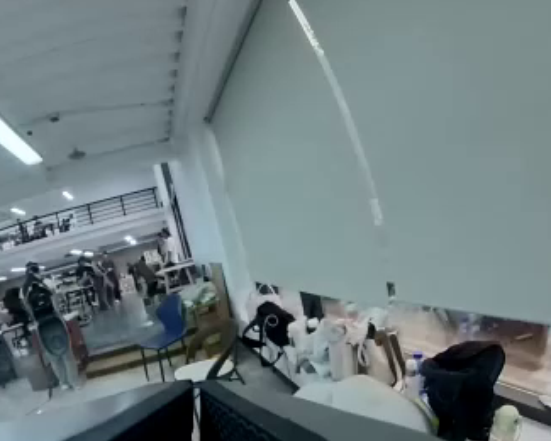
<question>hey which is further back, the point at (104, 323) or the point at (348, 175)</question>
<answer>The point at (104, 323).</answer>
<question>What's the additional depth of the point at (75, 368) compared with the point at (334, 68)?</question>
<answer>Around 0.80 m.</answer>
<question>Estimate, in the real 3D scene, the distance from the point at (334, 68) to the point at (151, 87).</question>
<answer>Around 1.96 m.</answer>
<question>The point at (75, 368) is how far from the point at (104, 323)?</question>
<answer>Around 1.65 m.</answer>
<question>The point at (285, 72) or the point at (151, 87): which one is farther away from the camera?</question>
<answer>The point at (151, 87).</answer>
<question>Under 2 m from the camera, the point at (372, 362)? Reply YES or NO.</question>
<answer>YES.</answer>
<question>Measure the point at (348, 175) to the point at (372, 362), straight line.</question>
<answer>Around 0.84 m.</answer>
